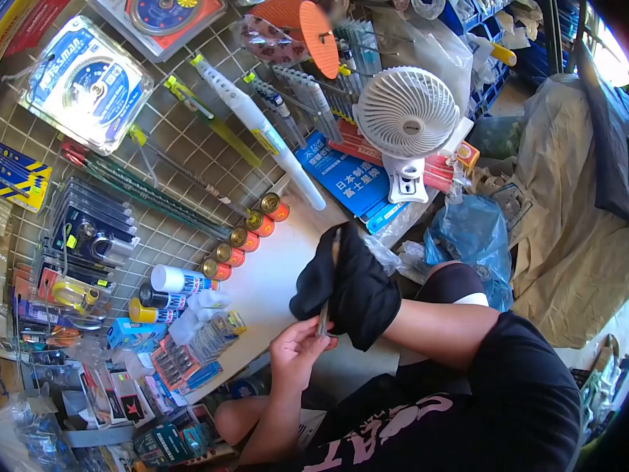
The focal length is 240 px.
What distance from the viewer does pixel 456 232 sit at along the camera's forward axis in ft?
1.967

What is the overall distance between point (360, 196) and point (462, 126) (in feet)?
1.298

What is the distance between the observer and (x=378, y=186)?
53.4 cm

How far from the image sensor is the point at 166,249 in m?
0.529

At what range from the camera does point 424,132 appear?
35.1cm

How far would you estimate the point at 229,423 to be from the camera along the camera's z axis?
0.374 metres

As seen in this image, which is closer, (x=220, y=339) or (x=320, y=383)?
(x=220, y=339)

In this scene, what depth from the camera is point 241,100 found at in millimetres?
211

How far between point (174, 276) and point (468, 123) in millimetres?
882

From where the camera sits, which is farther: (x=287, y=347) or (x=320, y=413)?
(x=320, y=413)

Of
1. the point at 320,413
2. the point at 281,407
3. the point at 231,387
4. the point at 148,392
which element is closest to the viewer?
the point at 281,407

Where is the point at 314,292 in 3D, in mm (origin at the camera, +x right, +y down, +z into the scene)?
(1, 80, 334)

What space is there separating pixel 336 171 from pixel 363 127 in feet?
0.594

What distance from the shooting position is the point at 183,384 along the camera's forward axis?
570 mm

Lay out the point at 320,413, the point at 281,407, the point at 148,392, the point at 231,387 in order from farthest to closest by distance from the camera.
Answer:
the point at 231,387 > the point at 148,392 > the point at 320,413 > the point at 281,407

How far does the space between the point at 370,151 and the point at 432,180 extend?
0.541 ft

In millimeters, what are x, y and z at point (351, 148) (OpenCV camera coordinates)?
(93, -212, 566)

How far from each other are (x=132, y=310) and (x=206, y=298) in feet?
0.698

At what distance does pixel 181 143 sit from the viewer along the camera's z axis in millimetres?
380

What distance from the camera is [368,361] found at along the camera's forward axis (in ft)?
2.700

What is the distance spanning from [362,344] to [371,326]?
0.042m

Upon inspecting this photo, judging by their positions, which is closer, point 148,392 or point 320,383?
point 148,392

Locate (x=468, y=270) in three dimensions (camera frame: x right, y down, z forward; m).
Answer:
(0.285, 0.064, 0.379)
